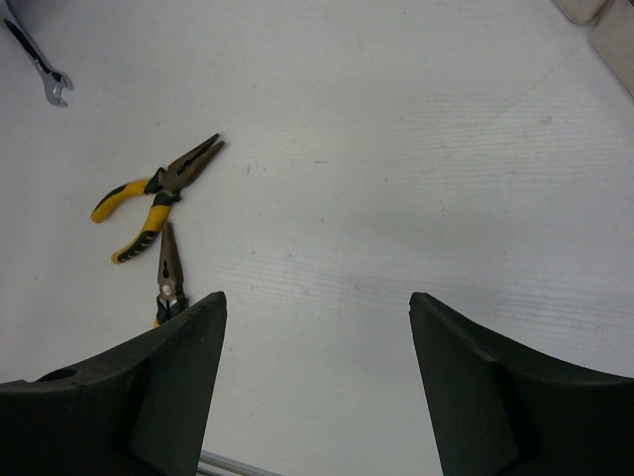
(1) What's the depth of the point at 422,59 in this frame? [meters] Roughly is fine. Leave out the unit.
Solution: 0.26
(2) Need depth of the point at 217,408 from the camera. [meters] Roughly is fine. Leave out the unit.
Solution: 0.36
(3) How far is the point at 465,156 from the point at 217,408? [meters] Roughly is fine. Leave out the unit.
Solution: 0.30
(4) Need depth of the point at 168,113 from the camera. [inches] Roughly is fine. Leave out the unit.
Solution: 13
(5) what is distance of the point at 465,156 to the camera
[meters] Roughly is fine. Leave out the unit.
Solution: 0.26
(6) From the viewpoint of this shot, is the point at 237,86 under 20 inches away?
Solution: yes
